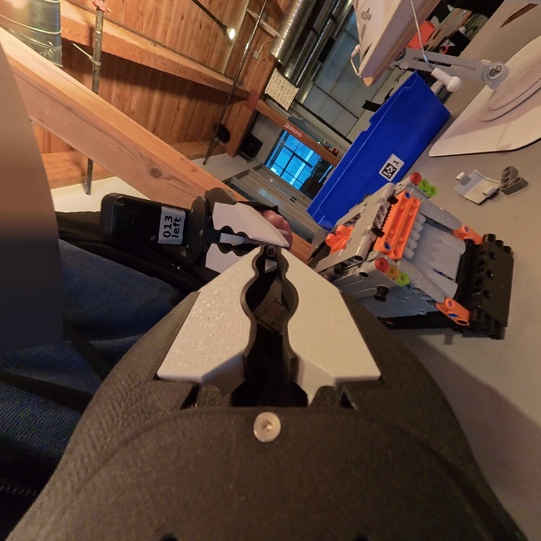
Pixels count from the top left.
Q: farther from camera: the white stand at column 483, row 122 than the spot at column 173, row 35?
A. Yes
B. No
A: B
Q: Find the distance between the white stand at column 483, row 122 and the spot at column 173, row 35.
A. 181.9cm
B. 390.5cm
A: B
Q: What is the distance between the camera and the spot at column 41, row 122?
A. 61.4cm
B. 88.9cm
C. 128.5cm
A: B
Q: Which is further off, the spot at column 320, row 291 or the spot at column 232, row 216?
A. the spot at column 320, row 291
B. the spot at column 232, row 216
A: B
